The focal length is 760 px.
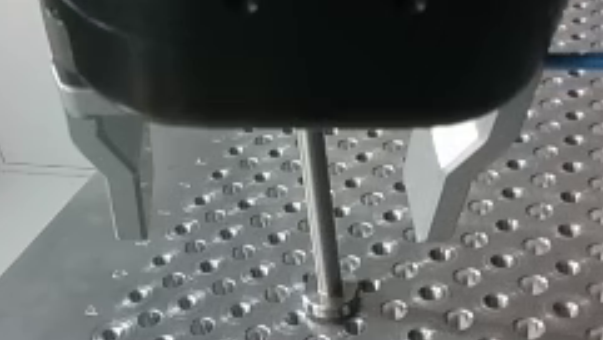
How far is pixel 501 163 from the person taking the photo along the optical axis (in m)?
0.31

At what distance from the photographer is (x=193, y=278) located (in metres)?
0.28

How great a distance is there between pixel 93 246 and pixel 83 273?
1.8 centimetres

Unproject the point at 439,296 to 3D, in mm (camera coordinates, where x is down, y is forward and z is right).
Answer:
(41, 254, 45)

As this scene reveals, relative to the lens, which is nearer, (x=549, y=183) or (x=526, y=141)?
(x=549, y=183)

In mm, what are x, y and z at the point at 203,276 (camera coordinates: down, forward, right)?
(39, 275, -36)

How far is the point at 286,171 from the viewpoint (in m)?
0.33

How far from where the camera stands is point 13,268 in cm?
29.2

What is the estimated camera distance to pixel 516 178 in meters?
0.30

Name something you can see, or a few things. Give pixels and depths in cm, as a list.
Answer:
- thin metal post (321,221): 23.5 cm

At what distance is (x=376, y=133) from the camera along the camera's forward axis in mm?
345

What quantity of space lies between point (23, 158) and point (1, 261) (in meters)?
0.34

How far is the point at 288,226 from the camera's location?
0.968 ft

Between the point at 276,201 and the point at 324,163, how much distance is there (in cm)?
8.8

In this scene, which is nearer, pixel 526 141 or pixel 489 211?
pixel 489 211

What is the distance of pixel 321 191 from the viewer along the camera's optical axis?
22.9 cm

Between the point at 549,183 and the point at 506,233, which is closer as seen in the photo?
the point at 506,233

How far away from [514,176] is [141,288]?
0.492 ft
